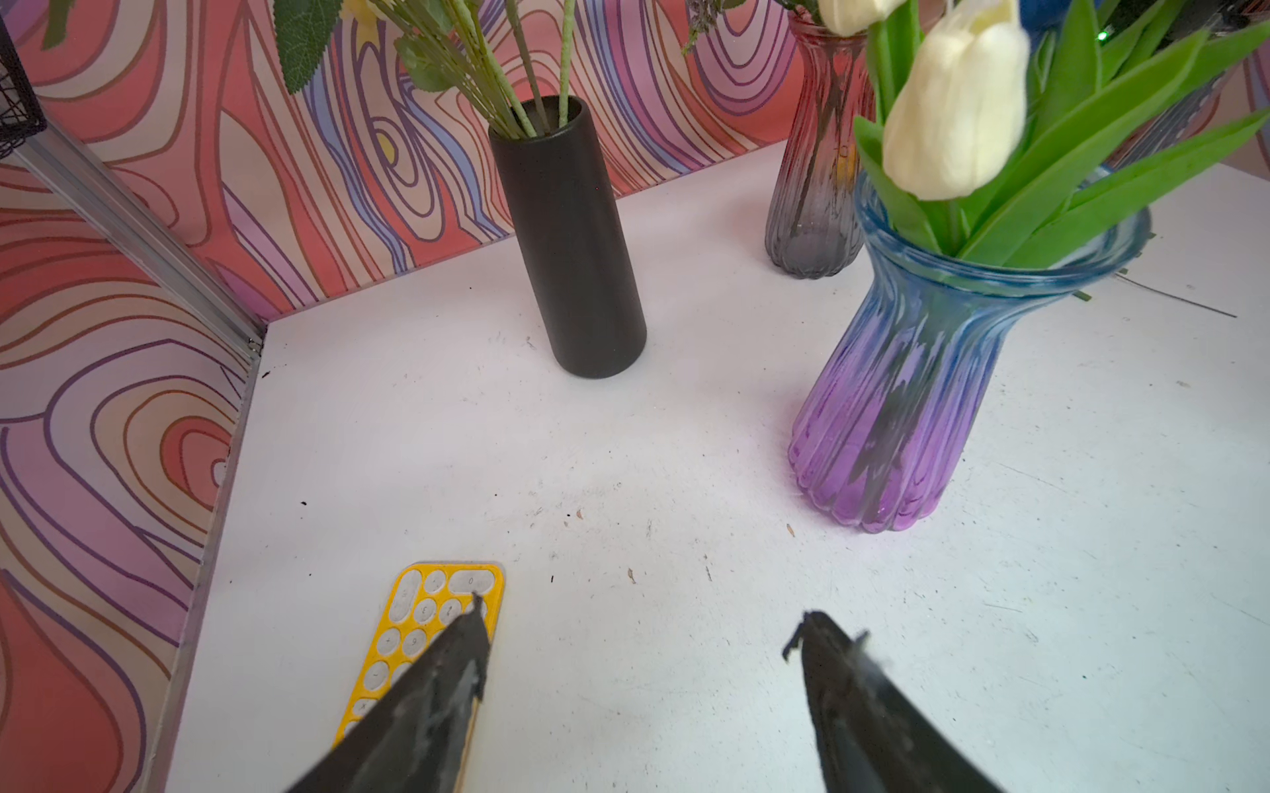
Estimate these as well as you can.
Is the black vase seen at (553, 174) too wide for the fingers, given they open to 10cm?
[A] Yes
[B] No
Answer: B
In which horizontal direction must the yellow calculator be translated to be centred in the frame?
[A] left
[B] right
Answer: B
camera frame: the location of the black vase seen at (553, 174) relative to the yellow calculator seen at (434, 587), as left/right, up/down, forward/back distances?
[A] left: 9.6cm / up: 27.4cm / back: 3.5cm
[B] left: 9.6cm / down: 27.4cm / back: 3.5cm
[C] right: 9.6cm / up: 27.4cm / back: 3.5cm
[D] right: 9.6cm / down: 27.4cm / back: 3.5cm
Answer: C
